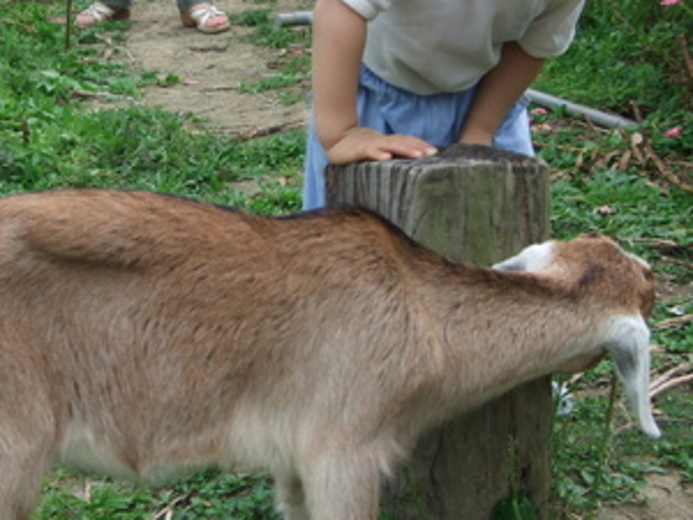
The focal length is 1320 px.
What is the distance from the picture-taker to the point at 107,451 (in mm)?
2487

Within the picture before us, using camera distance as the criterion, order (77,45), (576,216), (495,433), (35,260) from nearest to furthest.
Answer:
(35,260) < (495,433) < (576,216) < (77,45)

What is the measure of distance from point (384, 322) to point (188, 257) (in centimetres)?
39

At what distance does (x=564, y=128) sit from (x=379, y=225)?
10.0ft

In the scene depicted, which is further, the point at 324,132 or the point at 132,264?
the point at 324,132

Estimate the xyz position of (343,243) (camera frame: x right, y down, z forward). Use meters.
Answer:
(-0.01, -0.03, 2.56)

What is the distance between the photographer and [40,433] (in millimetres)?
2385

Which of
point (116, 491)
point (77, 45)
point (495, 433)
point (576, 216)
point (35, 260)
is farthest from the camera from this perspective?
point (77, 45)

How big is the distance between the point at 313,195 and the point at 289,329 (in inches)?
42.9

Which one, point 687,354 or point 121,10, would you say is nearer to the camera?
point 687,354

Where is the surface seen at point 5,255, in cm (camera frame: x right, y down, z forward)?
(-62, -1, 237)

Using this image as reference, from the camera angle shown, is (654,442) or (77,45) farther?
(77,45)

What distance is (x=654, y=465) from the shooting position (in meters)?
3.29

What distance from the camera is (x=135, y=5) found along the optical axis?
8028 mm

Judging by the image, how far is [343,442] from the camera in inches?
96.2

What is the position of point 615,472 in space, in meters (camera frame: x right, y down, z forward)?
(0.64, 0.51, 3.24)

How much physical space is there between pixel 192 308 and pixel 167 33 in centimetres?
514

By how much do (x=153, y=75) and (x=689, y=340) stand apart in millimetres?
3418

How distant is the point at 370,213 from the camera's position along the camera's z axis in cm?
264

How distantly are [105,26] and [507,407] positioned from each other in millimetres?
5093

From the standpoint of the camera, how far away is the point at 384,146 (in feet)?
9.21

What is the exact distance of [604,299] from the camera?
8.44 feet

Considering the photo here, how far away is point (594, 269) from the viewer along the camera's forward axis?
260cm
